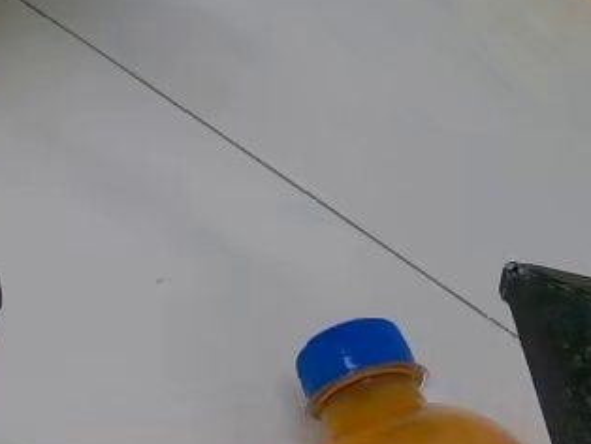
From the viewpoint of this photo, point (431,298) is 25 centimetres away.
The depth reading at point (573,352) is 9 centimetres.
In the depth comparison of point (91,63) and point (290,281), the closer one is point (290,281).
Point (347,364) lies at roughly 18 centimetres from the camera.
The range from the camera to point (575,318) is 9 centimetres.
